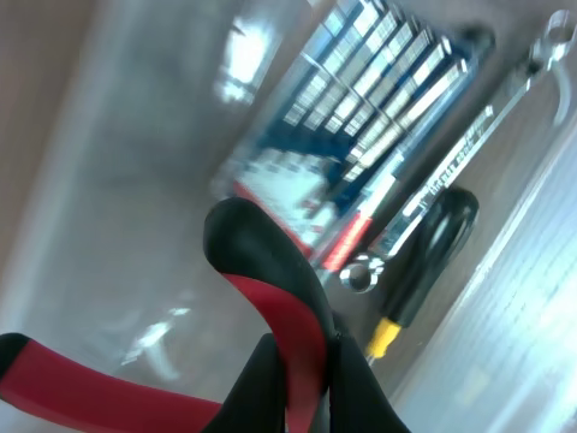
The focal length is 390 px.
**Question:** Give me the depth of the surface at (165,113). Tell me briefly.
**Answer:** It's roughly 0.240 m from the lens.

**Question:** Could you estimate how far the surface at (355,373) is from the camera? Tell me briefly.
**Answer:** Looks like 0.071 m.

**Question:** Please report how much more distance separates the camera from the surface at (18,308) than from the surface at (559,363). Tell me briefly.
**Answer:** That's about 0.095 m.

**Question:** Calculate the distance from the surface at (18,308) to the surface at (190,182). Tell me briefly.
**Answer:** Roughly 0.166 m.

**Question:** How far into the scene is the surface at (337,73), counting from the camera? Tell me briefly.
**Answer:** Approximately 0.202 m.

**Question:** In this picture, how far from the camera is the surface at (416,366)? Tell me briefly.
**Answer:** Close to 0.216 m.

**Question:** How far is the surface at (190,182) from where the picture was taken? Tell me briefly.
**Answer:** About 0.240 m from the camera.

